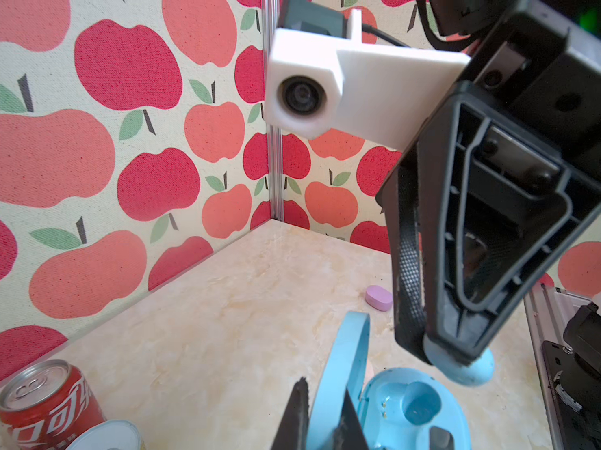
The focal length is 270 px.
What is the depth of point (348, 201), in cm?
82.5
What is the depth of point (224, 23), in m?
0.640
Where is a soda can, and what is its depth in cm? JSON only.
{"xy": [49, 406], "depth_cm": 26.7}
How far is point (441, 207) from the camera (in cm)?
9.1
